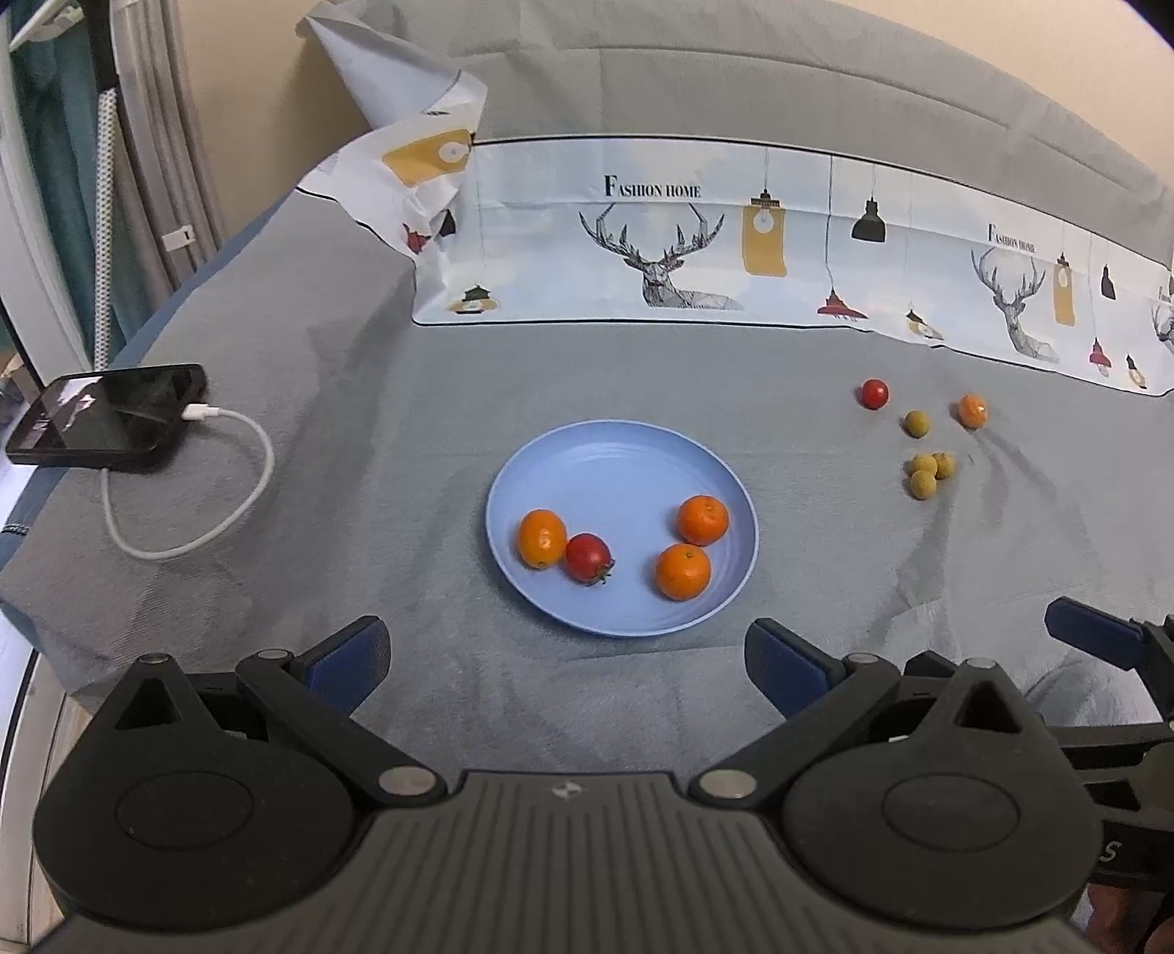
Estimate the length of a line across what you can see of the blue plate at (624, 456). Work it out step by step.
Physical span ~ 19.7 cm
Edges: (485, 529), (759, 529)
Apparent span = 759 - 485 = 274 px
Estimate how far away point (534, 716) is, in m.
0.306
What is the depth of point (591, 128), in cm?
57.2
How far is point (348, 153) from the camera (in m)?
0.480
